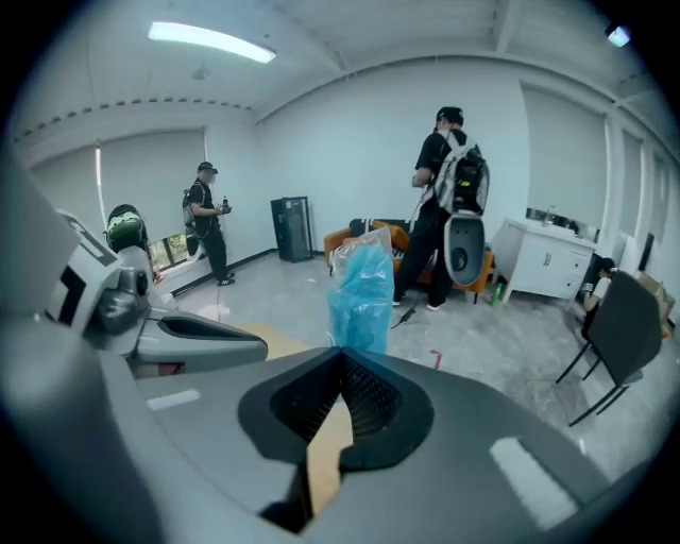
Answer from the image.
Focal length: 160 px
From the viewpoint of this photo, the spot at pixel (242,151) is 2.17 m away.
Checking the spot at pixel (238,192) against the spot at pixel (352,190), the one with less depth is the spot at pixel (352,190).
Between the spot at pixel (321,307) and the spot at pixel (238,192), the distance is 2.52 m.
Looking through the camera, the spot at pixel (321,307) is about 1.44 m away.
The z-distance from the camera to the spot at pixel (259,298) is 1.64 m.
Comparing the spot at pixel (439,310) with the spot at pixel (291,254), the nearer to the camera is the spot at pixel (439,310).
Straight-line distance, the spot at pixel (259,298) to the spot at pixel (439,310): 1.80 m.
